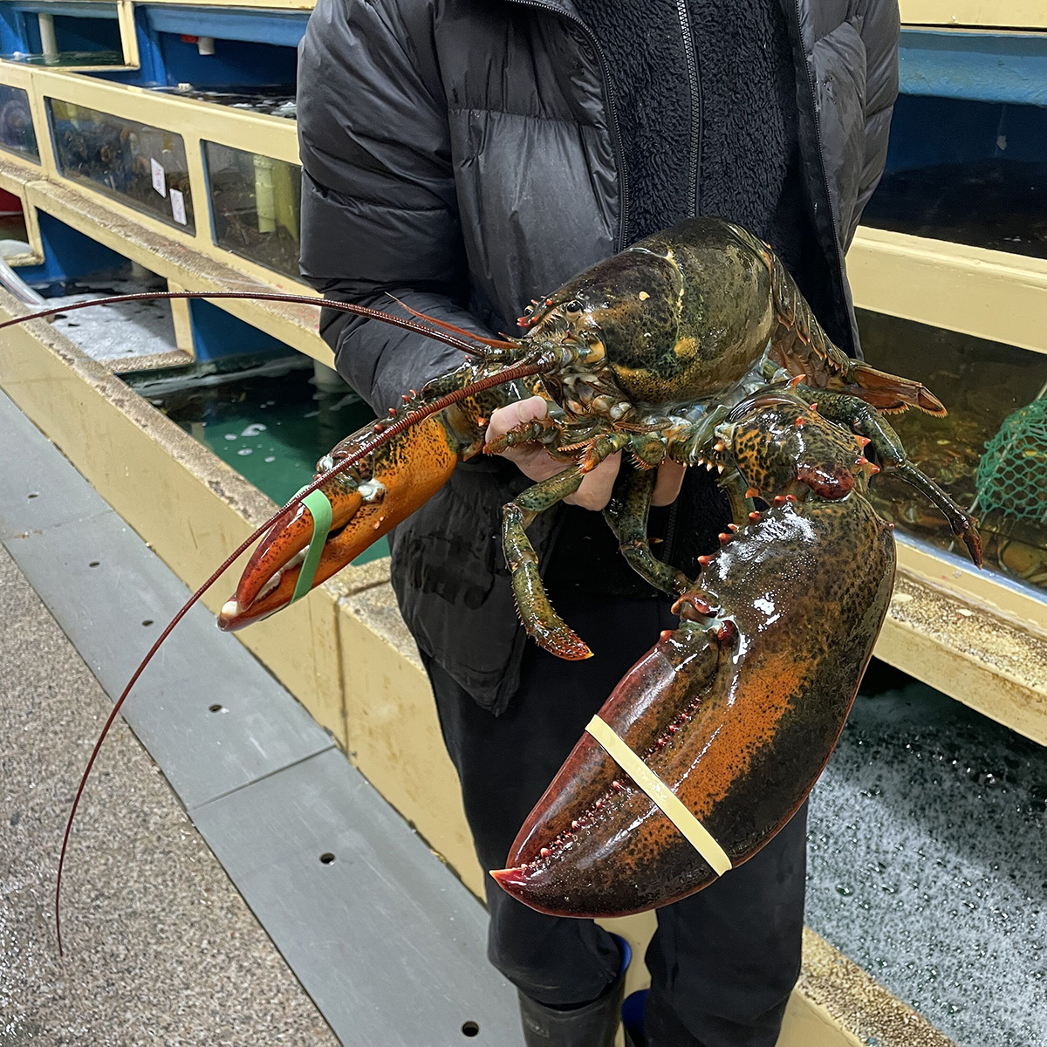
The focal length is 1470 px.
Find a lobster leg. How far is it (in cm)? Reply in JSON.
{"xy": [529, 560], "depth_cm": 100.4}
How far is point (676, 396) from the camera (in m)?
0.980
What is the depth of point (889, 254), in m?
1.443
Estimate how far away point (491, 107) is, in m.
1.032
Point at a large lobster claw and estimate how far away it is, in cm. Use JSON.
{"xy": [715, 717], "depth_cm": 83.2}
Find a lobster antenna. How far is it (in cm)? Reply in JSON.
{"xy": [309, 489], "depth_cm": 92.7}
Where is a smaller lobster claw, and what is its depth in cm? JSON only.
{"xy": [350, 515], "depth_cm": 97.1}
